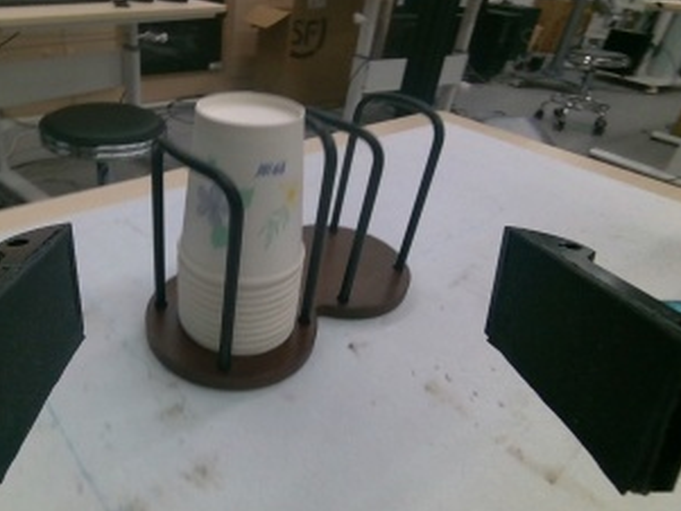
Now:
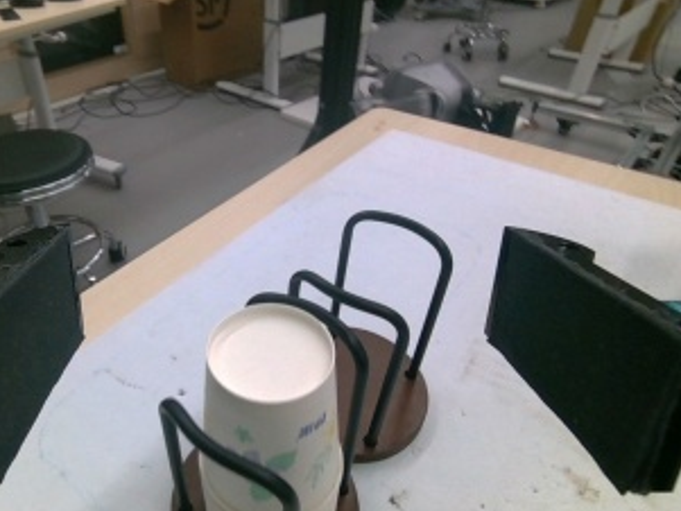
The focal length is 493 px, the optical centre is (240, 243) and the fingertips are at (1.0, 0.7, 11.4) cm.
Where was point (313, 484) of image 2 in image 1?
[266, 244]
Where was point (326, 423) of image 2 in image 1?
[284, 177]
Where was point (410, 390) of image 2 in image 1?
[396, 280]
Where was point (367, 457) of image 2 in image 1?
[337, 311]
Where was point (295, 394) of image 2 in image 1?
[259, 121]
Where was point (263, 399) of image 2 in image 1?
[232, 121]
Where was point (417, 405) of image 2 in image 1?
[399, 292]
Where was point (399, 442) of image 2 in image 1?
[371, 307]
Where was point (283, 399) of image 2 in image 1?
[248, 122]
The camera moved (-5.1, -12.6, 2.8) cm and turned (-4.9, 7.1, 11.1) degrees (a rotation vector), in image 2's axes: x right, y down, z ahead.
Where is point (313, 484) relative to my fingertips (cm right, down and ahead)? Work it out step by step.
Match in image 1: (266, 244)
Lens distortion: small
Corrected for the turn = (266, 244) rotated by (4.9, -7.1, -11.1) degrees = (201, 203)
Disparity in y = 203 − 484 = -281 px
Pixels from centre = 203 − 243 = -40 px
Depth = (focal length × move down − pixels from centre × move ahead) / disparity = (493 × (-12.6) − (-40) × 2.8) / (-281) = (-6211.8 − (-112)) / (-281) = -6099.8 / (-281) = 21.7 cm
Right of the camera = (x − centre x) × depth / focal length = (313 − 240) × 21.7 / 493 = 3.2 cm
Down from the camera = (y − centre y) × depth / focal length = (484 − 243) × 21.7 / 493 = 10.6 cm
Offset = (right, down, depth) − fingertips = (3.2, 10.6, 21.7) − (1.0, 0.7, 11.4) = (2.2, 9.9, 10.3) cm
Between the fingers? no
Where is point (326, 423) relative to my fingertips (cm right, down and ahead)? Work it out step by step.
Match in image 1: (284, 177)
Lens distortion: small
Corrected for the turn = (284, 177) rotated by (4.9, -7.1, -11.1) degrees = (206, 132)
Disparity in y = 132 − 423 = -291 px
Pixels from centre = 132 − 243 = -111 px
Depth = (focal length × move down − pixels from centre × move ahead) / disparity = (493 × (-12.6) − (-111) × 2.8) / (-291) = (-6211.8 − (-310.8)) / (-291) = -5901 / (-291) = 20.3 cm
Right of the camera = (x − centre x) × depth / focal length = (326 − 240) × 20.3 / 493 = 3.5 cm
Down from the camera = (y − centre y) × depth / focal length = (423 − 243) × 20.3 / 493 = 7.4 cm
Offset = (right, down, depth) − fingertips = (3.5, 7.4, 20.3) − (1.0, 0.7, 11.4) = (2.5, 6.7, 8.9) cm
Between the fingers? no
